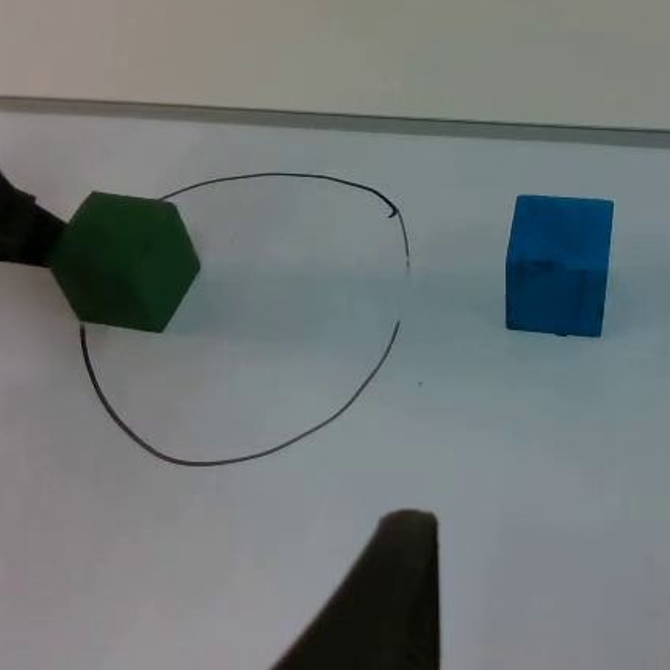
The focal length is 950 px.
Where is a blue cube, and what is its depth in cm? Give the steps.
Location: (558, 265)
Endpoints: (550, 334), (563, 197)
Apparent span = √((563 - 550)² + (334 - 197)²) = 138 px
Physical span ≈ 6.9 cm
Distance from the camera = focal length × physical span / apparent span = 950 × 6.9 / 138 = 47.5 cm
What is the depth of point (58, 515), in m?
0.431
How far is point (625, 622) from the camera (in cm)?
37.9
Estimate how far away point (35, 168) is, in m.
0.597
